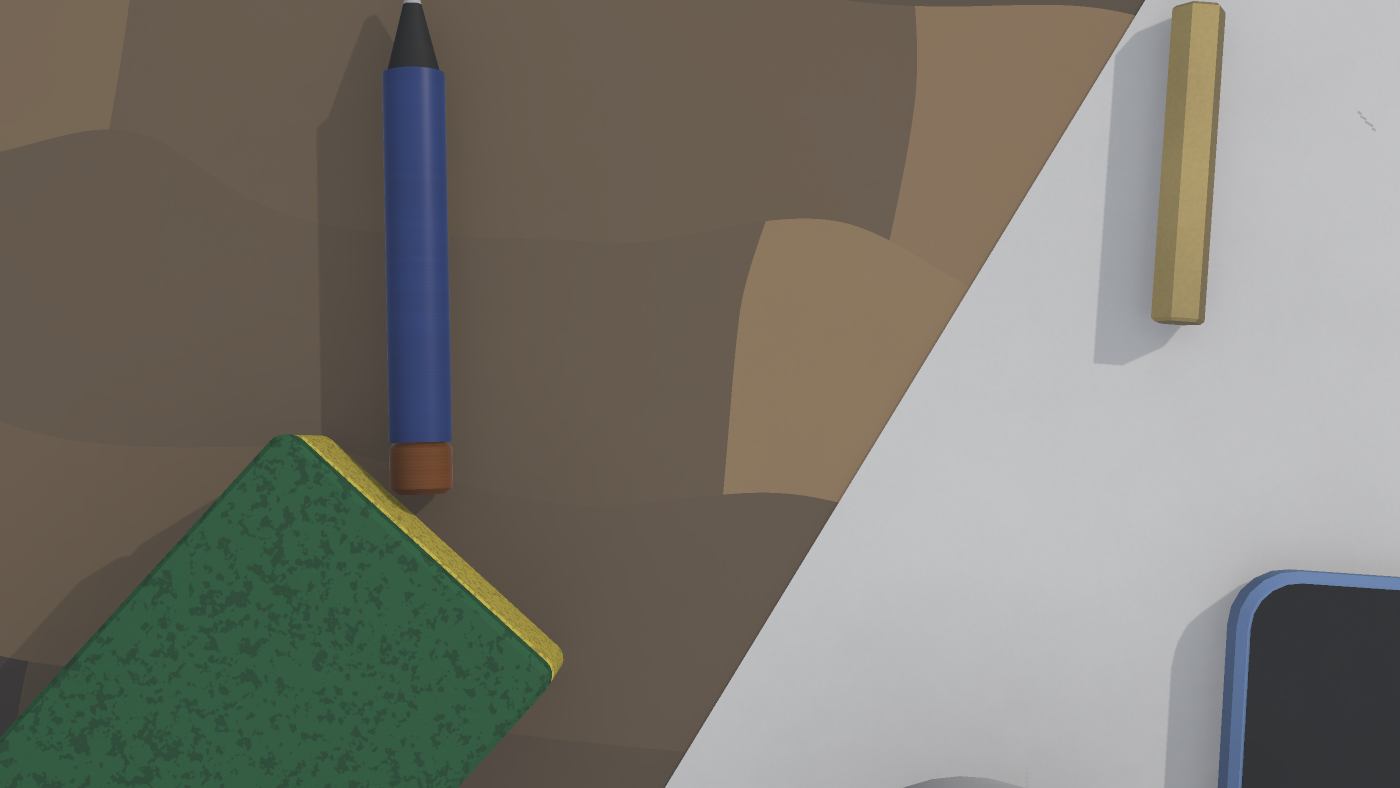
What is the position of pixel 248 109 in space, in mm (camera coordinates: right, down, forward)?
(-83, -52, 291)

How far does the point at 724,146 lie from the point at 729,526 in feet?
0.228

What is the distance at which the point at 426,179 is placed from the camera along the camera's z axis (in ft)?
0.917

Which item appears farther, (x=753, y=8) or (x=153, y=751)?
(x=753, y=8)

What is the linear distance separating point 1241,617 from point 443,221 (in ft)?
0.518

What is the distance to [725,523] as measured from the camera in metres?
0.288

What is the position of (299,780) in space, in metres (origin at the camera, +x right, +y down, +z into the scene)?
(-0.065, 0.063, 0.259)

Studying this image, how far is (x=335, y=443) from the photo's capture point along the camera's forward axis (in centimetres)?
28.6

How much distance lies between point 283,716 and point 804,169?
132mm

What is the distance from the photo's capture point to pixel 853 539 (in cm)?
28.7

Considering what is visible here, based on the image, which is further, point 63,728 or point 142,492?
point 142,492

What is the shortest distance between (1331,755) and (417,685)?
15.9cm

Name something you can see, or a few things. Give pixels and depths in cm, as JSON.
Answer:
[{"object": "marker", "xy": [417, 262], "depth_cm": 27.8}]

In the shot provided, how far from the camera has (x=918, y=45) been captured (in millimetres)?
291

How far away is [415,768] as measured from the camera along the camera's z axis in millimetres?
259

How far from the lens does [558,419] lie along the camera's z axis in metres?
0.289

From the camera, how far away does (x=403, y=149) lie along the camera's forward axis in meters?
0.279
